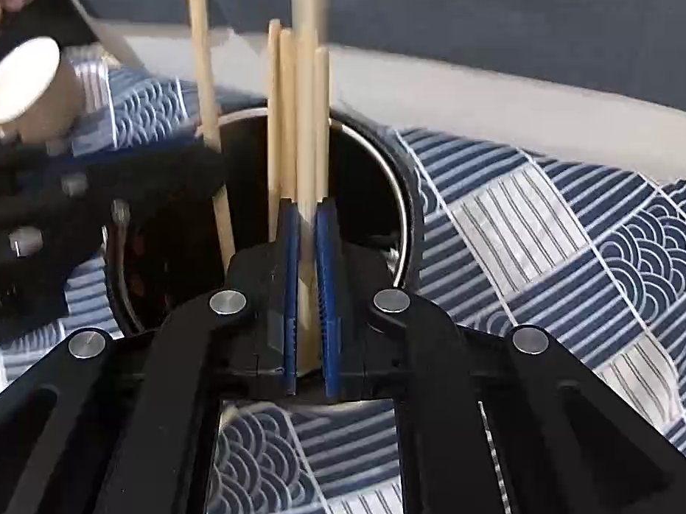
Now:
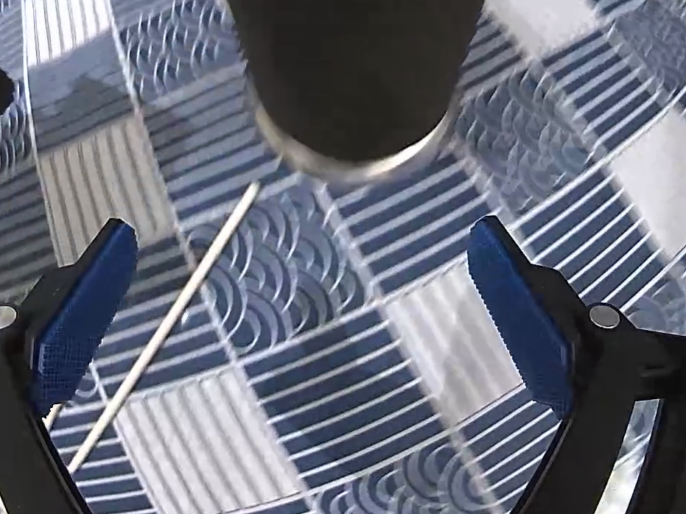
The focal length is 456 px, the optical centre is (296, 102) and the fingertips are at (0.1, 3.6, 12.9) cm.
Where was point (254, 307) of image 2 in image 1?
[228, 491]
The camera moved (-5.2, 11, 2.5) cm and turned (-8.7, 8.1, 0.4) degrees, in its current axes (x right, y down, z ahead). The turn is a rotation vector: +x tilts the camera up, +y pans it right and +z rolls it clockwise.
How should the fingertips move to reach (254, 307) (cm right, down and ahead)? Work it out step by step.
In image 1: (228, 491)
Lens distortion: too large to triangulate
Depth by eye: about 20.2 cm
Right of the camera: about -2.0 cm
Down from the camera: about 9.9 cm
From the fingertips = (right, down, depth) - fingertips = (-2.0, 9.9, 20.2) - (0.1, 3.6, 12.9) = (-2.1, 6.3, 7.3) cm
Would closing now pinch that exact spot? no
